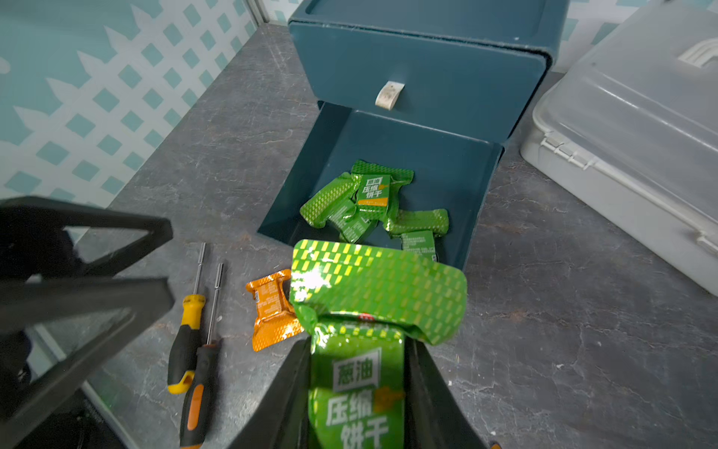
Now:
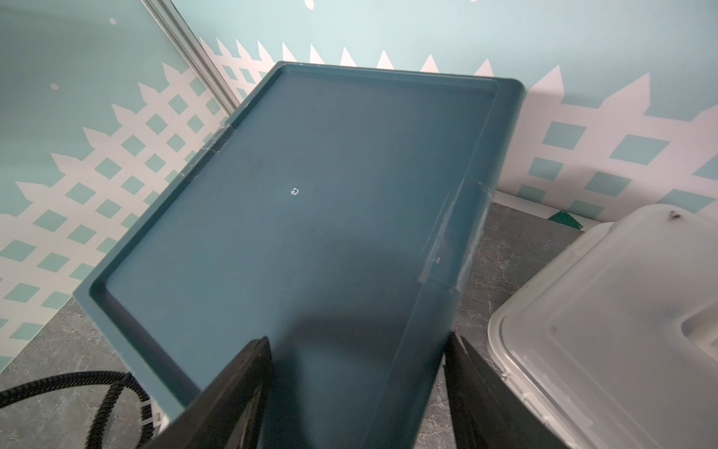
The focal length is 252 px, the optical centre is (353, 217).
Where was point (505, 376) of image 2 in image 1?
[546, 136]
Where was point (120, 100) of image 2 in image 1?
out of view
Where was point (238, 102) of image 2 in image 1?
[264, 5]
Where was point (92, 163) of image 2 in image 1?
[140, 47]
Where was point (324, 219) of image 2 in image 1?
out of view
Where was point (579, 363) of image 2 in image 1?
[610, 78]
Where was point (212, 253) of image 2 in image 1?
out of view
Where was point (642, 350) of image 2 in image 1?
[646, 66]
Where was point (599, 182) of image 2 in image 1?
[603, 33]
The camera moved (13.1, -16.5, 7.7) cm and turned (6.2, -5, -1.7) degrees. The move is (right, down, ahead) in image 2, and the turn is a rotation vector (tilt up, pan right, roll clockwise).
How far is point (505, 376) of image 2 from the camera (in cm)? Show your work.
Same point in image 1: (546, 136)
Lens distortion: small, but non-square pixels can throw off triangulation
Estimated depth: about 20.4 cm
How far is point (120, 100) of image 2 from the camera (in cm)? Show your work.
Same point in image 1: out of view, so can't triangulate
Estimated depth: about 47.0 cm
